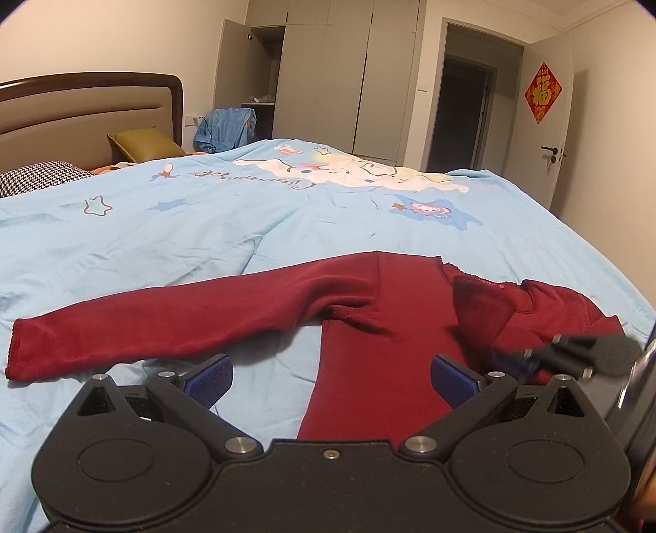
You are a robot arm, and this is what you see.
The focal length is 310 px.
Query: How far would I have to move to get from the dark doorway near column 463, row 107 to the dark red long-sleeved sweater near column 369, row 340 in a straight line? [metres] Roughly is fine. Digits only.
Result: 4.5
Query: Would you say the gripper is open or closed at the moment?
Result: It's open.
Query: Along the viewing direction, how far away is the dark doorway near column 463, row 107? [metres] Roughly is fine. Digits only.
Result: 3.6
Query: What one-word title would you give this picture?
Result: Laundry
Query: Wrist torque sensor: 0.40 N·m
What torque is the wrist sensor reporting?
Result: 0.40 N·m
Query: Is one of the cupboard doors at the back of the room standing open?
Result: Yes, one of the cupboard doors is open.
